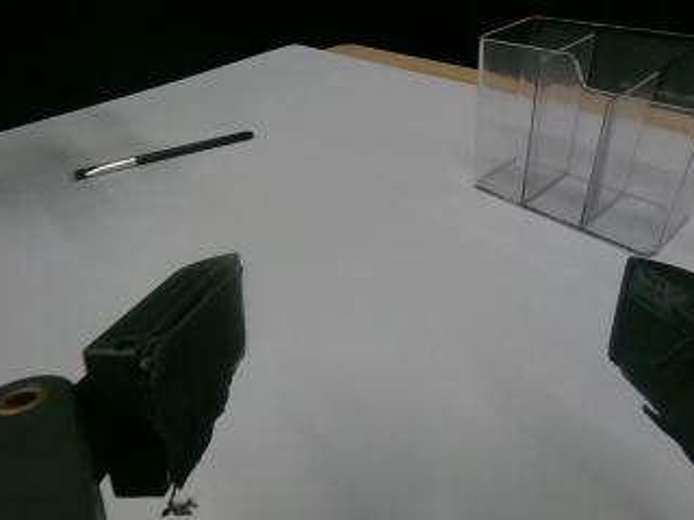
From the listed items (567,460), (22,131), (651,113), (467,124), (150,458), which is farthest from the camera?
(22,131)

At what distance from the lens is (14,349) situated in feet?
0.850

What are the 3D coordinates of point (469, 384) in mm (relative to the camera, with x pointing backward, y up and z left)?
(-205, -55, -54)

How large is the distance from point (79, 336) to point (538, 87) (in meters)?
0.282

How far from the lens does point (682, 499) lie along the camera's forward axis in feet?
0.512

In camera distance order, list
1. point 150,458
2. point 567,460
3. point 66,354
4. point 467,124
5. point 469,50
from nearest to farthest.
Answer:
1. point 150,458
2. point 567,460
3. point 66,354
4. point 467,124
5. point 469,50

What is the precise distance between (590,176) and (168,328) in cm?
25.4

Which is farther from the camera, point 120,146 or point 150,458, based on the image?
point 120,146

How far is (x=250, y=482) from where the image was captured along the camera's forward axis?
185 mm

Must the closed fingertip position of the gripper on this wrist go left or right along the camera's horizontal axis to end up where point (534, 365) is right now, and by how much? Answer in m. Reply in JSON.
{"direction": "right", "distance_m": 0.068}

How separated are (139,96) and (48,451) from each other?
59.5 cm

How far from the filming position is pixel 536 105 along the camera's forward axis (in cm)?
25.8

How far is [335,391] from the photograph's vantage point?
212 millimetres

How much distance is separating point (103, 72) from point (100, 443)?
0.879 meters

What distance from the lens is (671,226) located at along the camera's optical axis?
248 mm

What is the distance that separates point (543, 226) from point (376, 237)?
0.105m

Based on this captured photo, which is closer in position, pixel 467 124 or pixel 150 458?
pixel 150 458

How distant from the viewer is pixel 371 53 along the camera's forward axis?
694 millimetres

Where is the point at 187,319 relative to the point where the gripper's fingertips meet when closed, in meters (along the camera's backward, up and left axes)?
(0.039, -0.002, 0.041)

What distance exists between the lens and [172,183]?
387 millimetres

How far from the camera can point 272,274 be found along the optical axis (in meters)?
0.282

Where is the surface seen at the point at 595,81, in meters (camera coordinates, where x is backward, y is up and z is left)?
(-0.284, 0.112, -0.156)

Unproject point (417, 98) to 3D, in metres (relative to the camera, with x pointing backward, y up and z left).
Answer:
(-0.477, 0.165, -0.073)

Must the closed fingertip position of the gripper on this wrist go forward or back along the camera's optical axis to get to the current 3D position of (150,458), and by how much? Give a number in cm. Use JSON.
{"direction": "back", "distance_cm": 4.4}

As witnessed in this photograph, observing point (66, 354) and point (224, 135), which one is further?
point (224, 135)

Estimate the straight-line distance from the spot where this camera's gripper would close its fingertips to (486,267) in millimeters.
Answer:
165

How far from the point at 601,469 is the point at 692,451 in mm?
117
